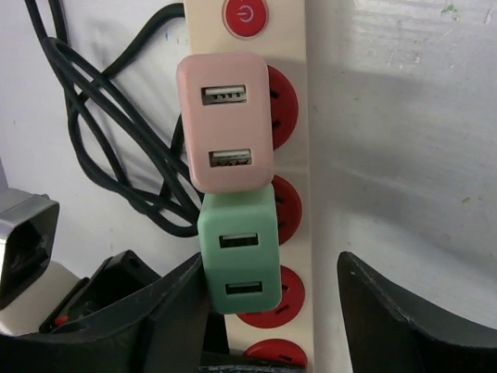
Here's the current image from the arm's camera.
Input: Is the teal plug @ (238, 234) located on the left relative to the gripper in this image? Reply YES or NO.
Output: YES
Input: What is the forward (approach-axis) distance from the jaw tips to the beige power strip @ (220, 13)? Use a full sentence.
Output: Depth-wise, along the approach, the beige power strip @ (220, 13) lies in front of the fingers by 6.2 cm.
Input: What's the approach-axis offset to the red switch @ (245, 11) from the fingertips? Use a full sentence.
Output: The fingertips would draw even with the red switch @ (245, 11) after a forward move of 6.2 cm.
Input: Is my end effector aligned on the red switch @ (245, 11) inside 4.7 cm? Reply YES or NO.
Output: NO
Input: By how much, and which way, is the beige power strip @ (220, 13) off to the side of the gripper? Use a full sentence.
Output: The left-right offset of the beige power strip @ (220, 13) with respect to the end effector is 2.0 cm to the left.
